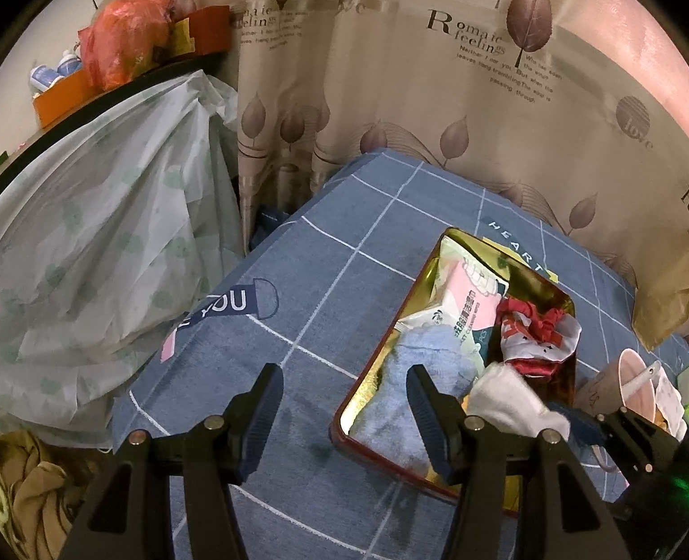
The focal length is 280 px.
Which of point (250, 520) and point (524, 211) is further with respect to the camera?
point (524, 211)

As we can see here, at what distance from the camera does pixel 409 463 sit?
14.1 centimetres

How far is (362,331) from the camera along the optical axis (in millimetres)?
240

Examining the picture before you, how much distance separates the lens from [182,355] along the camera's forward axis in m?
0.19

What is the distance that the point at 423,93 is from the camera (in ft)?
1.24

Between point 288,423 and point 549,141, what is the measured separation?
0.53m

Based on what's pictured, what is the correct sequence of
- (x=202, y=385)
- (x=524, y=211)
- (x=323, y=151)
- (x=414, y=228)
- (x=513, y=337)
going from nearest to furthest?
(x=202, y=385) → (x=513, y=337) → (x=414, y=228) → (x=524, y=211) → (x=323, y=151)

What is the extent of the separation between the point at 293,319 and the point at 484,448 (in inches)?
7.75

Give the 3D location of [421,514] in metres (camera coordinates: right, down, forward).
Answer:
(0.057, 0.170, 0.141)

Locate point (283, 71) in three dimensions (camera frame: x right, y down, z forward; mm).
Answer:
(-115, -400, 403)

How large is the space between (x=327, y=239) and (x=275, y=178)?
0.42 metres

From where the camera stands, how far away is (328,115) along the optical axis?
42.5 centimetres

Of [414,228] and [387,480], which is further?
[414,228]

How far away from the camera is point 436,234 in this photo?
33.8 cm

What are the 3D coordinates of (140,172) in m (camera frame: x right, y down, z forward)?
(-0.395, -0.217, 0.398)

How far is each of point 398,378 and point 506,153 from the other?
0.42 m

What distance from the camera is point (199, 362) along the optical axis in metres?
0.19

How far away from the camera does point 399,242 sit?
0.32 m

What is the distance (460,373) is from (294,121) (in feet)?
1.90

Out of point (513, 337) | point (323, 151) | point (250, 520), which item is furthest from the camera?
point (323, 151)

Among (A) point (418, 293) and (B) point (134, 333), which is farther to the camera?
(B) point (134, 333)

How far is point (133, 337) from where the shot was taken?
499 mm

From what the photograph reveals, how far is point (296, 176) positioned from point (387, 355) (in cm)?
56.4
